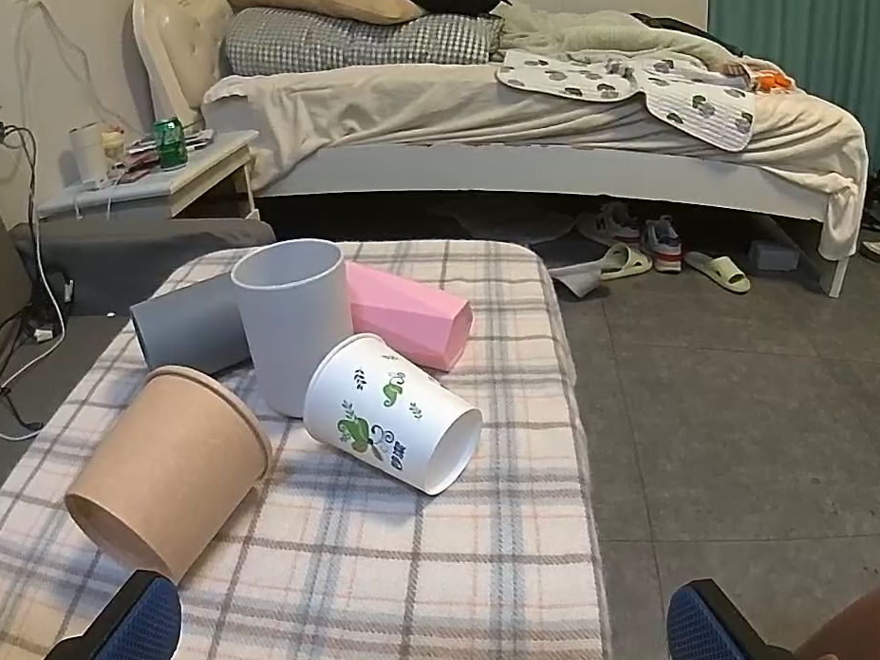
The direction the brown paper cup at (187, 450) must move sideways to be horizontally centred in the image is right.
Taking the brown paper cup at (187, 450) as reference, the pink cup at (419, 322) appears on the right side in the photo.
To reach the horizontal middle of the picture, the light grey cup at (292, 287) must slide right.
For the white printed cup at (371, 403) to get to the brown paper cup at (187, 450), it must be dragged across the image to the left.
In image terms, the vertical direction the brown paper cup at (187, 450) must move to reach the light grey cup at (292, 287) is up.
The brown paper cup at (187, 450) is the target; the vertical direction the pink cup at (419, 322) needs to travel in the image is down.
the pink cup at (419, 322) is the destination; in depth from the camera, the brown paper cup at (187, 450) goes farther
